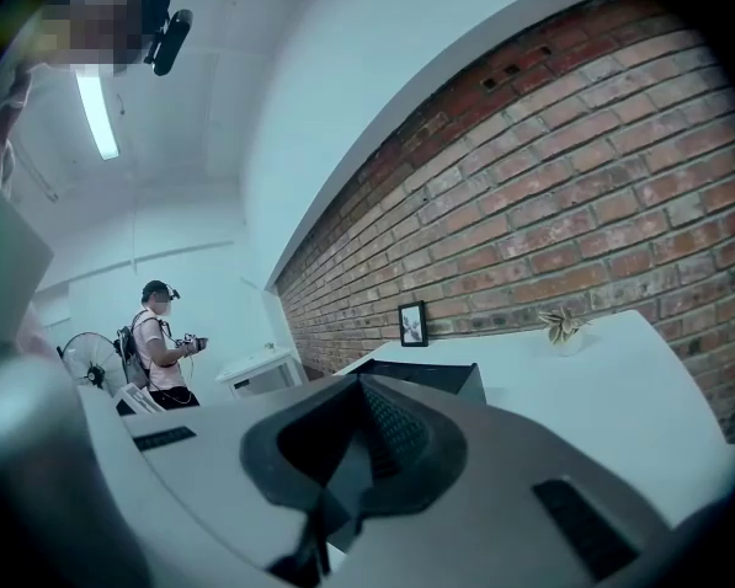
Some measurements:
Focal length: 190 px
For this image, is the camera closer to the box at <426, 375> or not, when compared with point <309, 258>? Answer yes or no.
yes

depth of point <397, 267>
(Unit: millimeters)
667

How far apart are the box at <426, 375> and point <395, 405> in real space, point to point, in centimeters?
23

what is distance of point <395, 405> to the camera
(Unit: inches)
3

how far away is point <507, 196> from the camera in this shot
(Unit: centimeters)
35

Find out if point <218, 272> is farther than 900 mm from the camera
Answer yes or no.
yes

